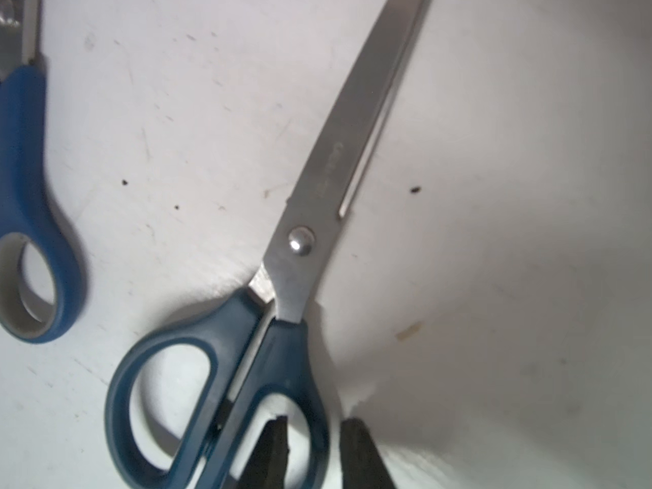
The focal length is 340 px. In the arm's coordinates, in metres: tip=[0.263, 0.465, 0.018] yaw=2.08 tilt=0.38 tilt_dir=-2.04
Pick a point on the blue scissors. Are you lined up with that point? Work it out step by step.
Blue scissors: pixel (283, 283)
Spot straight below the gripper: (308, 437)
Error right in the picture ≈ -0.007 m
Error up in the picture ≈ 0.041 m
Picture right, in the arm's axes = (cos(yaw), sin(yaw)) = (cos(2.08), sin(2.08)) = (-0.487, 0.873)
Picture up, in the arm's axes = (-sin(yaw), cos(yaw)) = (-0.873, -0.487)
Move = error right · picture right + error up · picture up = -0.007 · (-0.487, 0.873) + 0.041 · (-0.873, -0.487) = (-0.032, -0.026) m
Goal = tip + move = (0.263, 0.465) + (-0.032, -0.026) = (0.231, 0.439) m
Distance to move = √((-0.032)² + (-0.026)²) = 0.041 m
Lined up (within 0.02 m)? 0.041 ≥ 0.02, so no
